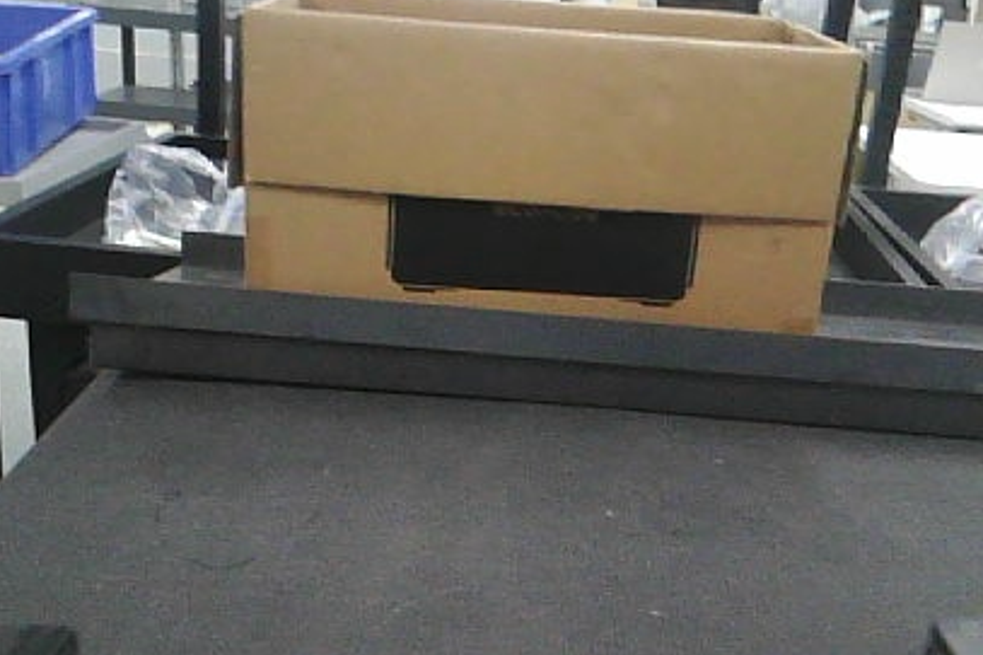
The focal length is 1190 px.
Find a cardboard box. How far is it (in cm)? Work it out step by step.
Position in the image: (390, 102)
Edge pixels: (245, 130), (847, 180)
Size in pixels = √((847 − 245)² + (180 − 130)²) = 604 px
Physical size ≈ 45.3 cm
Depth = focal length × physical size / size in pixels = 1190 × 45.3 / 604 = 89.2 cm
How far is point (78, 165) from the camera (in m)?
1.656
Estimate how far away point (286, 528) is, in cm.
75.6
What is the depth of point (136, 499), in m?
0.783
